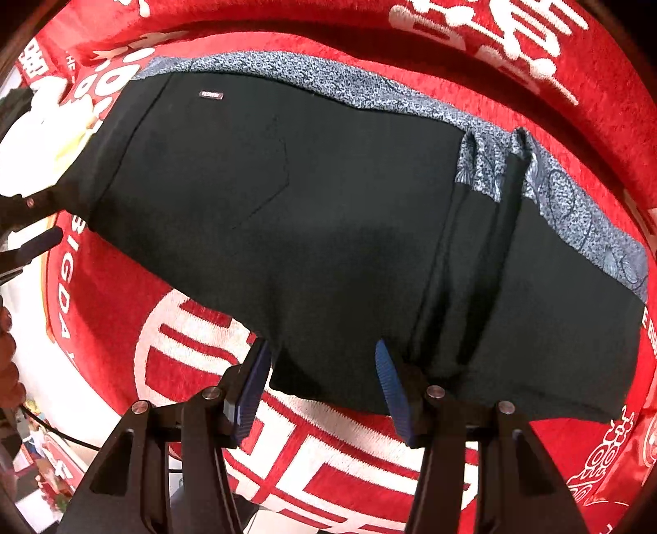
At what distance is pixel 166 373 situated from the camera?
0.16 metres

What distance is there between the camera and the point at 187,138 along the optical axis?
14.2 centimetres

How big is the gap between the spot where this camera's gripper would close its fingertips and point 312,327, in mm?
13

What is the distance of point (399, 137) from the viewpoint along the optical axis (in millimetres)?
133

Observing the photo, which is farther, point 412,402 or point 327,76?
point 327,76

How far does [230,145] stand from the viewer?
0.470ft

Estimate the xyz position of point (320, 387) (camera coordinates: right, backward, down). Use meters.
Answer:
(-0.001, -0.132, 0.061)

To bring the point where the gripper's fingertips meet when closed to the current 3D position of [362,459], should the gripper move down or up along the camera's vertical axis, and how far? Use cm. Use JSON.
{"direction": "down", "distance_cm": 7.9}

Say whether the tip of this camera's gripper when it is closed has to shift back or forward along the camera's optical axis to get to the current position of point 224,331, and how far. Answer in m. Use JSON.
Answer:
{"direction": "forward", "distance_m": 0.039}

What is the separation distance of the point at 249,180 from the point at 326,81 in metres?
0.09

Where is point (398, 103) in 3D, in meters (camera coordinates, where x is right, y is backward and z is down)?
(0.049, -0.129, -0.113)

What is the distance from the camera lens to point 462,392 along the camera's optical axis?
10.8 cm

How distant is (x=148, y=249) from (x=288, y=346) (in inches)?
4.59

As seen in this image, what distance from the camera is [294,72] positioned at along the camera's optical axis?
0.423ft

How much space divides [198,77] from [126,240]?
13.8 centimetres

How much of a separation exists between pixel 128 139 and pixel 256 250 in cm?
15.7

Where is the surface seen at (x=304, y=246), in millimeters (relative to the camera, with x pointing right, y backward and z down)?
(-10, -138, -18)

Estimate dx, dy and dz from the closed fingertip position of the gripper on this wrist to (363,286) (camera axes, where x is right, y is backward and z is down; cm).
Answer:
(2.0, -0.1, -3.3)

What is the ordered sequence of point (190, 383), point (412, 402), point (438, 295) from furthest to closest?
point (190, 383) → point (438, 295) → point (412, 402)

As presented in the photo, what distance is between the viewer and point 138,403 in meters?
0.06

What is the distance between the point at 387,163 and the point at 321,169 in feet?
0.13

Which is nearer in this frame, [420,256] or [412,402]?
[412,402]

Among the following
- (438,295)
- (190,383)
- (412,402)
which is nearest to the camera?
(412,402)

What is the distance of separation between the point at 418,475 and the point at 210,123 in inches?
11.16

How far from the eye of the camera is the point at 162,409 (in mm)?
67

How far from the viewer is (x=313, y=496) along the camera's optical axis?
0.450ft
